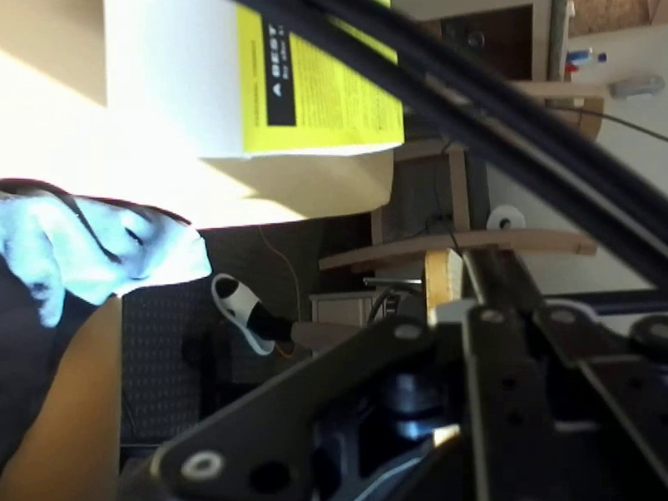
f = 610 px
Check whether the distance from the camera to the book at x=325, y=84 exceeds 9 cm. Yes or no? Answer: Yes.
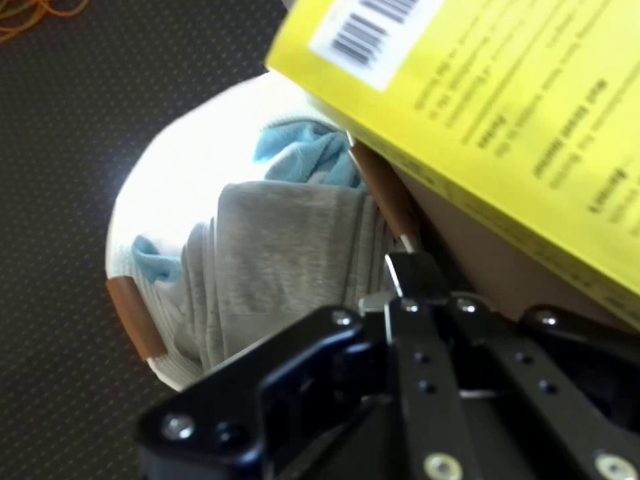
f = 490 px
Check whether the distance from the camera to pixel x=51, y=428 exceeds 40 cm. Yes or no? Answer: Yes.
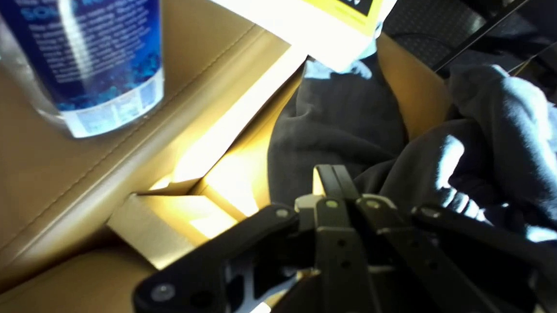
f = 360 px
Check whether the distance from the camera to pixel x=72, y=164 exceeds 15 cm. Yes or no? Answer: Yes.
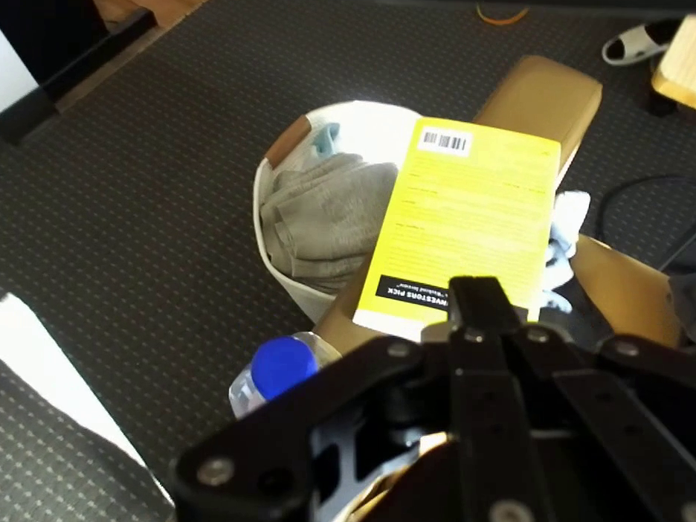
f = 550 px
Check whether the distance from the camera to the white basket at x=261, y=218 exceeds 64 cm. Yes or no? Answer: Yes.
